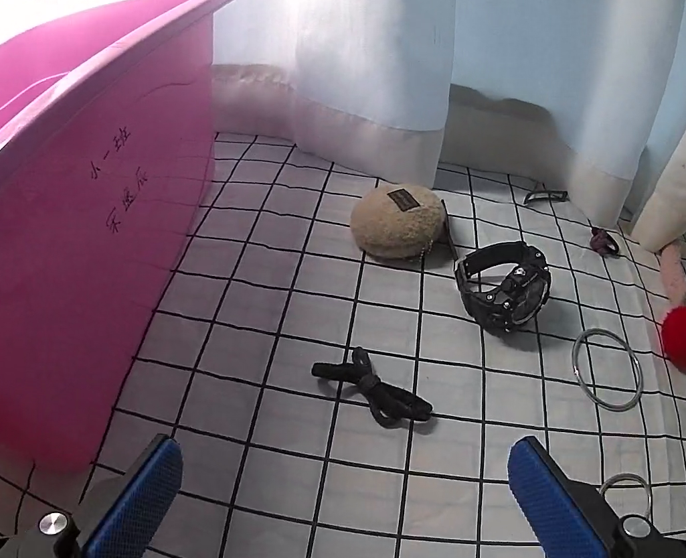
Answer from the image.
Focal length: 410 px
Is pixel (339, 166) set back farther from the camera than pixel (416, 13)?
yes
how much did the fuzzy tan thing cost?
Can't tell its price from a photo.
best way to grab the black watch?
Gently, by the strap
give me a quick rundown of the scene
A white cloth with black grid lines is spread out, with a big pink plastic container on the left and pale curtains at the back. On the cloth are a fuzzy tan round item, a black watch, a black bow-shaped item, a couple of silver rings and a few small things near the curtain. The two blue-padded gripper fingers show at the bottom and aren't holding anything.
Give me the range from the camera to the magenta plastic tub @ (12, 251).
0.116 meters
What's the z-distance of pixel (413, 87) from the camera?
0.312 meters
